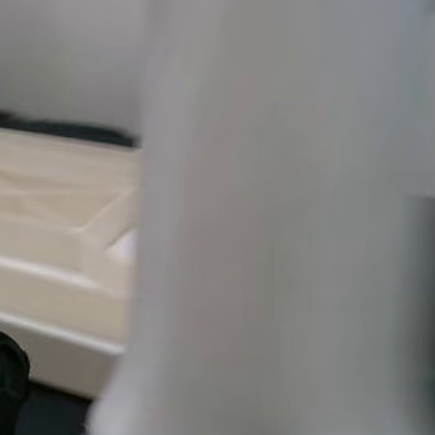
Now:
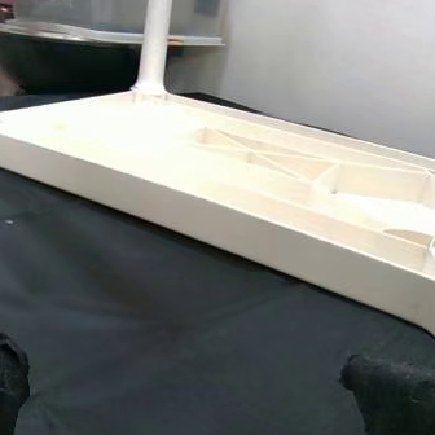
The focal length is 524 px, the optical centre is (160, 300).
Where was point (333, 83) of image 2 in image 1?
[81, 76]
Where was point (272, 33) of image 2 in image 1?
[7, 30]
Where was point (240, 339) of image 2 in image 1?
hidden
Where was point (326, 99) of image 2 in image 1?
[79, 93]
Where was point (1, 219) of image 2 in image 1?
out of view
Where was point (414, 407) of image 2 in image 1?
on the gripper
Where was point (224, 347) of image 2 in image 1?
out of view
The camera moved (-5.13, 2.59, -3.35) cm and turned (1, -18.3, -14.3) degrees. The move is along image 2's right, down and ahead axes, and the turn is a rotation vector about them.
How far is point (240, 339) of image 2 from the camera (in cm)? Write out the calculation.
Same point in image 1: hidden, so can't triangulate
Depth ≈ 30.9 cm
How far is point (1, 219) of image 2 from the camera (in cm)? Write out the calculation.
Same point in image 1: out of view, so can't triangulate
Depth ≈ 40.5 cm
